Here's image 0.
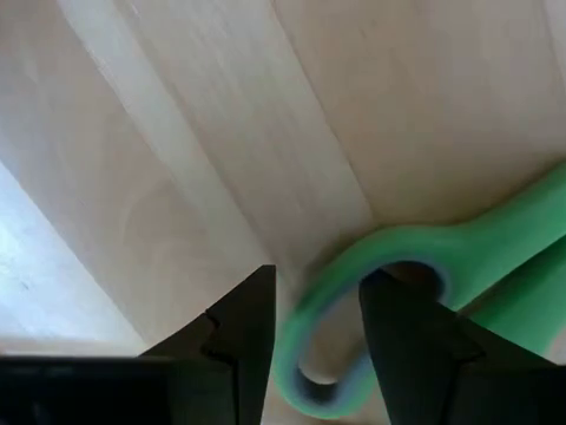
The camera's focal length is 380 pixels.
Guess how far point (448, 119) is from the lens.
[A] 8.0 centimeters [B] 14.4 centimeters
A

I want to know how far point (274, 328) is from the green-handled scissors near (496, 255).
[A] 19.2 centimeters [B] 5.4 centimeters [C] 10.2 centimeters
B

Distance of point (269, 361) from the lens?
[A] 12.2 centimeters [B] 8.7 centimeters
B

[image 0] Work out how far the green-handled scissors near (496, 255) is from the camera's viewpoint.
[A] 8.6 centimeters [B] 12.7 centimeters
A

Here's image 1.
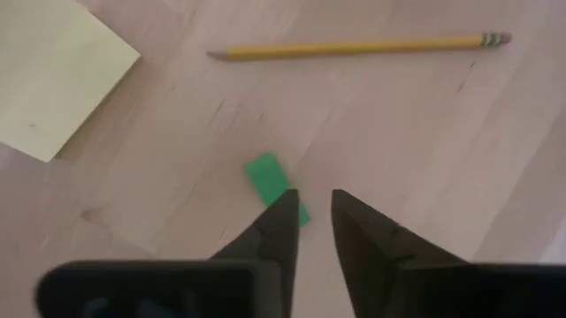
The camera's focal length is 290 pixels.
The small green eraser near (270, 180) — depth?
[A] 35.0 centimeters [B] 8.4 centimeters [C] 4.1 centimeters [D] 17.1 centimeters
D

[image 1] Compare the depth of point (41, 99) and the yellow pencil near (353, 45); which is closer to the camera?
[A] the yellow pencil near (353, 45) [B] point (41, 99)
B

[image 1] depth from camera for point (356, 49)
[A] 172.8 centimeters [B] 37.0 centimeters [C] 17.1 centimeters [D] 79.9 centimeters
C

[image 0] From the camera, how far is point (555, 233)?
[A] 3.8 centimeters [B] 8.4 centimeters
B

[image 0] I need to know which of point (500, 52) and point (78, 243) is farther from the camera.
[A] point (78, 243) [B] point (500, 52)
A

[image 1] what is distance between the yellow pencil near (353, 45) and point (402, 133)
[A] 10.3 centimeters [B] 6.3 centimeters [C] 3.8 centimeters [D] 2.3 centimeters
B

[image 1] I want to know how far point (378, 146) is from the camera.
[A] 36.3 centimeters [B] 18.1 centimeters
B

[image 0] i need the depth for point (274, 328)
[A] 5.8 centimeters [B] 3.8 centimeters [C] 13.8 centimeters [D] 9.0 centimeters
D

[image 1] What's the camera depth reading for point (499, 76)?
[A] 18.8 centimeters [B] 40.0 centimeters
A

